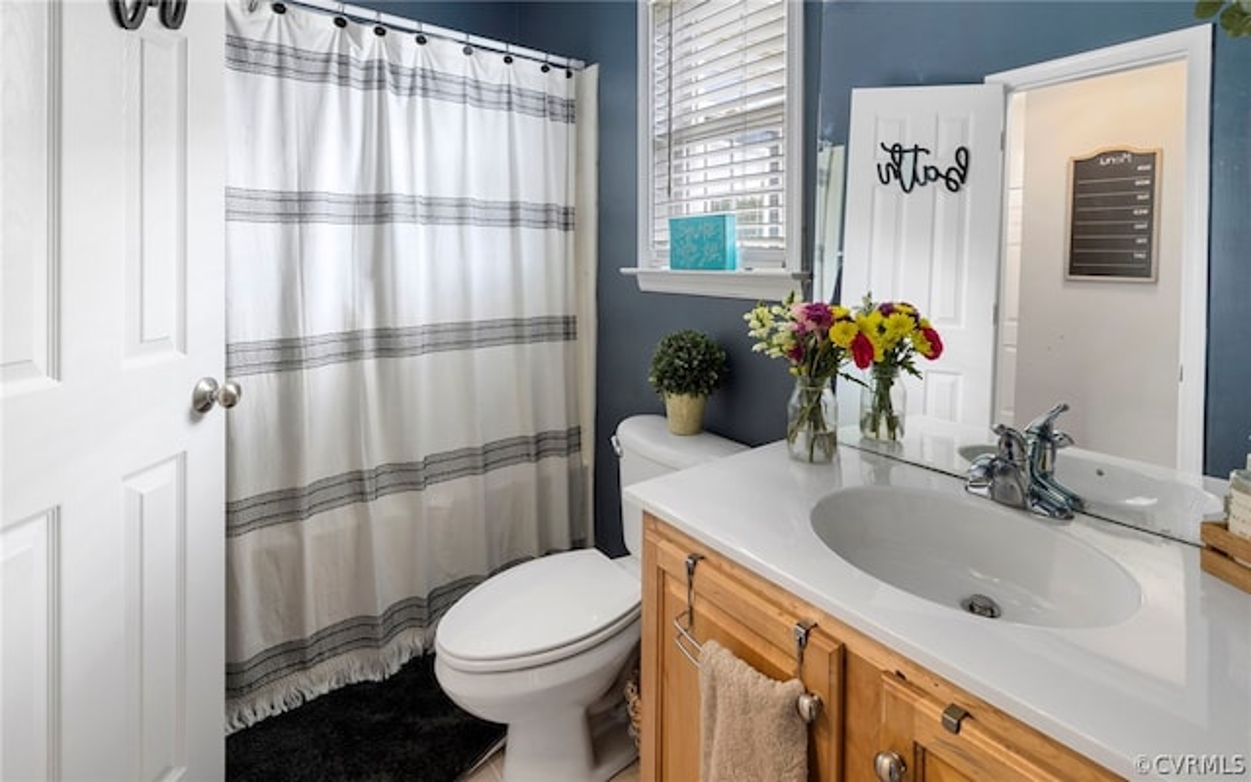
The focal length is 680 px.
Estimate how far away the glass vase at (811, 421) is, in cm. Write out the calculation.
Endpoints: (805, 379), (805, 462)
Real size ≈ 15.9 cm
Size in pixels = 462 - 379 = 83 px
Distance = focal length × real size / size in pixels = 680 × 15.9 / 83 = 130.3 cm
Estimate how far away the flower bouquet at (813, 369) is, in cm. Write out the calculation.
Endpoints: (770, 302), (828, 462)
Real size ≈ 32.5 cm
Size in pixels = √((828 - 770)² + (462 - 302)²) = 170 px
Distance = focal length × real size / size in pixels = 680 × 32.5 / 170 = 130.0 cm
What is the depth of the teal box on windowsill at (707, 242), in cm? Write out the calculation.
Endpoints: (668, 242), (737, 242)
Real size ≈ 18.0 cm
Size in pixels = 737 - 668 = 69 px
Distance = focal length × real size / size in pixels = 680 × 18.0 / 69 = 177.4 cm
